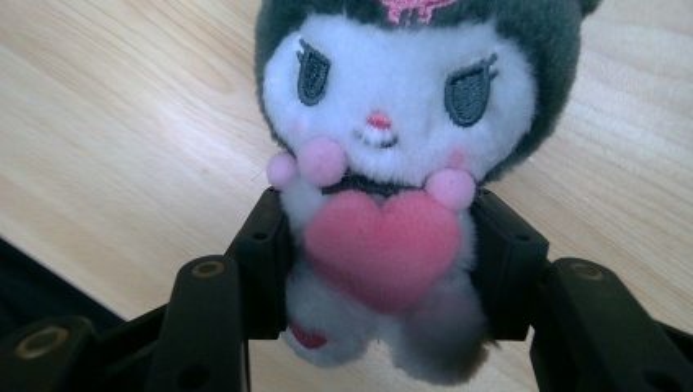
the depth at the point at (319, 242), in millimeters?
Looks like 76 mm.

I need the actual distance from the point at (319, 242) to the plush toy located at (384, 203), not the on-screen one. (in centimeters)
Around 1.6 cm, point to point.

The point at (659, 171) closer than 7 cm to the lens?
no

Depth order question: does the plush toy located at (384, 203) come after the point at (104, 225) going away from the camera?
no

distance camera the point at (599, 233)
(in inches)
The camera is 6.1 in from the point at (599, 233).

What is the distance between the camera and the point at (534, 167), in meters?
It's 0.154 m away.

